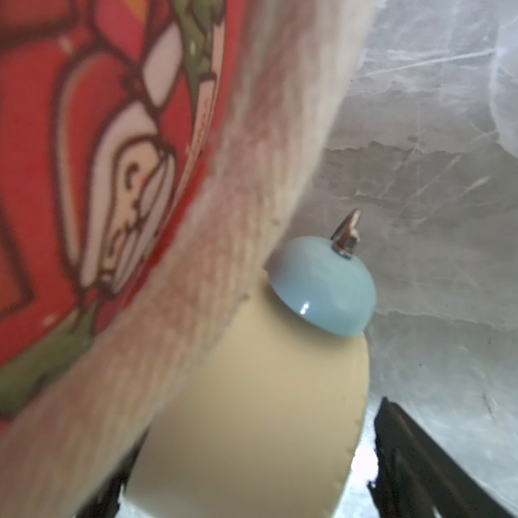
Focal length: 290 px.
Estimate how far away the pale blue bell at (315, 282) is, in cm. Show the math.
Physical span ≈ 2.7 cm
Endpoints: (274, 291), (368, 271)
Apparent span = √((368 - 274)² + (291 - 271)²) = 96 px
Distance = focal length × physical span / apparent span = 290 × 2.7 / 96 = 8.2 cm
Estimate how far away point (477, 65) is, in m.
0.149
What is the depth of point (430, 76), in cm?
15.2
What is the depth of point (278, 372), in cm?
7.6
